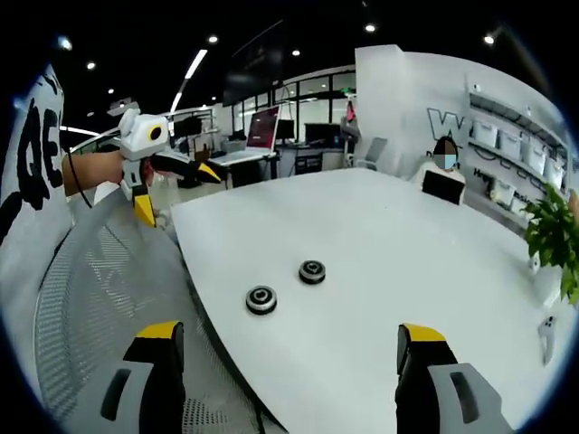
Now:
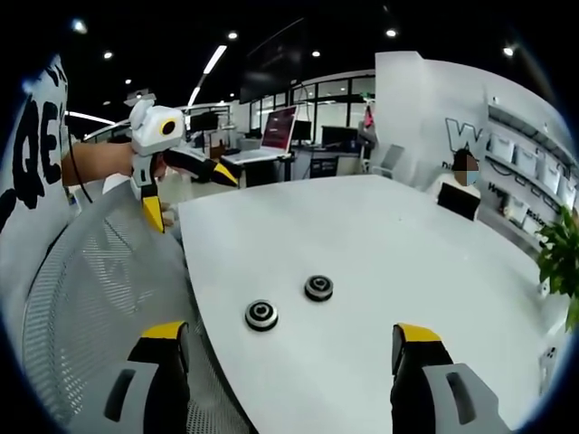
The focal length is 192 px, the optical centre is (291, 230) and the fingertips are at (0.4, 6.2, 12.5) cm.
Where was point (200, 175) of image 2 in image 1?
[185, 176]
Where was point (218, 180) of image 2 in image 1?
[203, 178]
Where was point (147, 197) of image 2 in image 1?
[139, 196]
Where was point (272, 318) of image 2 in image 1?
[271, 302]
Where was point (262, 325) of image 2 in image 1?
[262, 308]
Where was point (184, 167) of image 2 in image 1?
[170, 170]
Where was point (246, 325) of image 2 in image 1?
[247, 310]
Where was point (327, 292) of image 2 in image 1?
[320, 275]
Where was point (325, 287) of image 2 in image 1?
[317, 270]
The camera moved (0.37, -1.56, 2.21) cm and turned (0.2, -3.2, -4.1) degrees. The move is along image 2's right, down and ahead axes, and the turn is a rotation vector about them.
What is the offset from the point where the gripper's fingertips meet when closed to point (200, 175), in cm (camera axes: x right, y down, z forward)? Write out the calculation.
In image 1: (185, 176)
Lens distortion: too large to triangulate
Estimated depth ≈ 26.6 cm
Right of the camera ≈ -14.2 cm
Down from the camera ≈ -8.5 cm
From the fingertips = (right, down, depth) - fingertips = (-14.2, -8.5, 26.6) - (0.4, 6.2, 12.5) = (-14.6, -14.7, 14.1) cm
Between the fingers? no
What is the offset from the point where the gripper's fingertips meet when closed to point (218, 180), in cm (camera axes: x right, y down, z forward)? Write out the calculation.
In image 1: (203, 178)
Lens distortion: small
With the camera's turn undone = (203, 178) rotated by (-0.2, 3.2, 4.1) degrees = (220, 174)
Shift in y = 174 - 180 = -6 px, too small to triangulate
Estimated depth ≈ 27.5 cm
Right of the camera ≈ -11.3 cm
Down from the camera ≈ -7.8 cm
From the fingertips = (right, down, depth) - fingertips = (-11.3, -7.8, 27.5) - (0.4, 6.2, 12.5) = (-11.7, -14.0, 15.0) cm
Between the fingers? no
